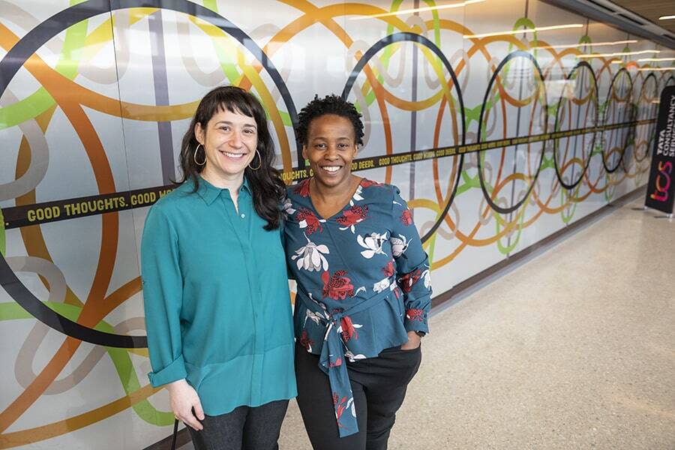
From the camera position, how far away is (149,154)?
2213 mm

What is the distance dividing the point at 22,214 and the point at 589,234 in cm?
720

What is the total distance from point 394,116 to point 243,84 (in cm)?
141

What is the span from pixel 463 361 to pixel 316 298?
86.7 inches

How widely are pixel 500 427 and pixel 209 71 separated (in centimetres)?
248

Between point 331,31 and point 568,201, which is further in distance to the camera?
point 568,201

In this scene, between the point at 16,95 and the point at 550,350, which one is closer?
the point at 16,95

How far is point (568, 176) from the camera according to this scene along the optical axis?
6.90 m

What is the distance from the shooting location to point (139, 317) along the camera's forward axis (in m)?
2.29

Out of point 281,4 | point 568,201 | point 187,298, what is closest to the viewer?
point 187,298

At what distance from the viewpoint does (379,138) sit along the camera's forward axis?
11.4 feet

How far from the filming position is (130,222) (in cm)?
219

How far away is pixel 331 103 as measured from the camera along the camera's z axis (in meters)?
1.61

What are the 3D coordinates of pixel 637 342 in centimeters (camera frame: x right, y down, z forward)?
(233, 91, 372)

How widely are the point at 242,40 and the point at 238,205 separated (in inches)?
55.1

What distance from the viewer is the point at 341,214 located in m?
1.59

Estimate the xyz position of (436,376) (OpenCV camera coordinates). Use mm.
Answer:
(671, 1026, 3236)

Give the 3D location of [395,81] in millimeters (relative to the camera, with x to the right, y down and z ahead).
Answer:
(435, -1075, 3588)

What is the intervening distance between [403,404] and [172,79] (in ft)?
7.35

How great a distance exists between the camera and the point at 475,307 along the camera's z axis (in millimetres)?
4418

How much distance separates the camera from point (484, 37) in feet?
14.9

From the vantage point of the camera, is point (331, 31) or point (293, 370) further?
point (331, 31)

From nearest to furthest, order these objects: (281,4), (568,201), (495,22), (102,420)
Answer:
(102,420) → (281,4) → (495,22) → (568,201)
